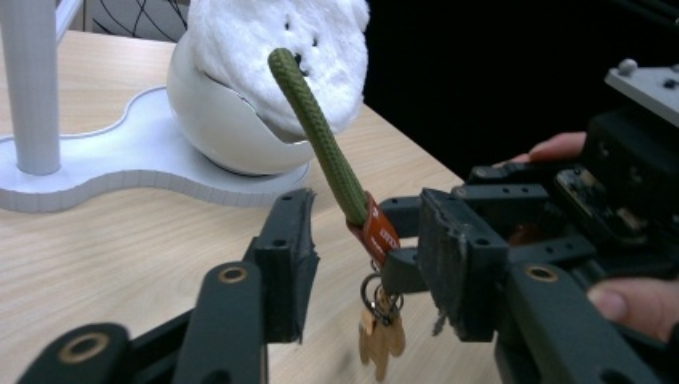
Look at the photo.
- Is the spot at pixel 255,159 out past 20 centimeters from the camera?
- yes
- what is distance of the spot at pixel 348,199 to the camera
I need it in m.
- Roughly 0.13 meters from the viewpoint.
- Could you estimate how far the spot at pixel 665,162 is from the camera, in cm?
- Close to 13 centimeters.
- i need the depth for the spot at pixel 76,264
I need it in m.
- Somewhere near 0.19 meters.
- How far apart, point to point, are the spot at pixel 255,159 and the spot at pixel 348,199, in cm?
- Roughly 14 centimeters.
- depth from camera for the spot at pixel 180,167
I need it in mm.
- Looks like 261 millimeters.
